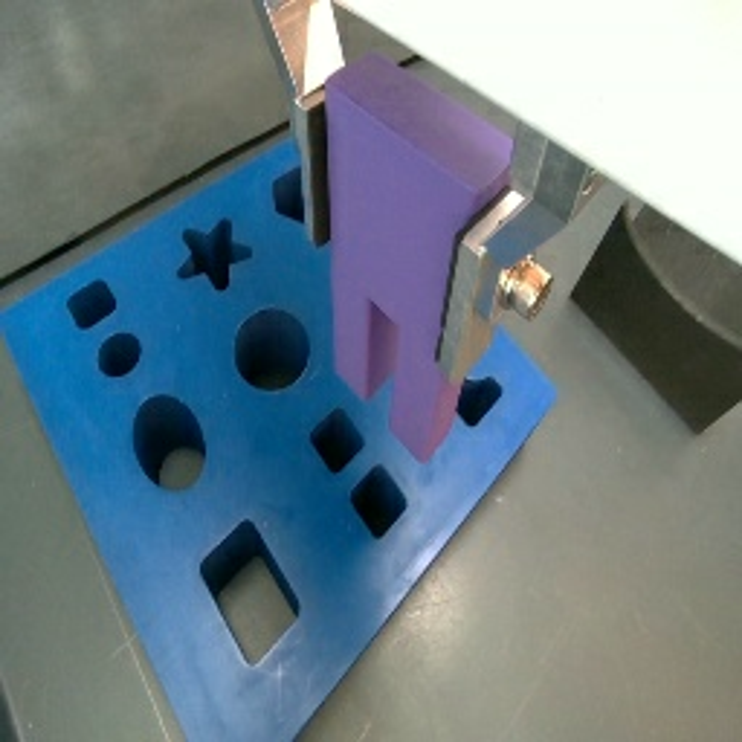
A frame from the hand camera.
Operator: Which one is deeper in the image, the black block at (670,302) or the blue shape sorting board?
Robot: The black block.
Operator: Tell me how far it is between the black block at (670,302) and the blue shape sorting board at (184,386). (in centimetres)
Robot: 31.5 centimetres.
